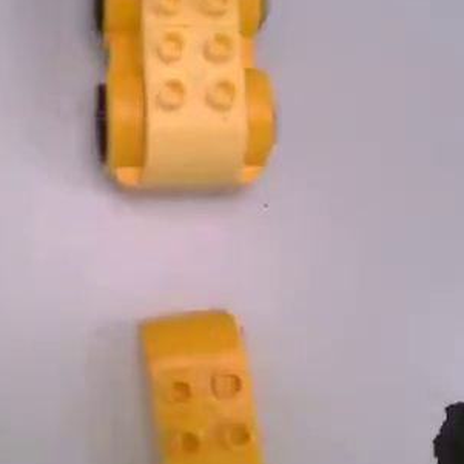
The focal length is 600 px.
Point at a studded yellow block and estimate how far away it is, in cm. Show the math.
Pixel: (193, 350)
Endpoints: (153, 414), (252, 400)
Apparent size = sqrt((252 - 153)^2 + (414 - 400)^2) = 100 px
True size: about 3.2 cm
Depth = focal length * true size / apparent size = 600 * 3.2 / 100 = 19.2 cm
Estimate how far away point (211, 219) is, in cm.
22.3
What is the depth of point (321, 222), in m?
0.227
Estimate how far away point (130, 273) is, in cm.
21.6
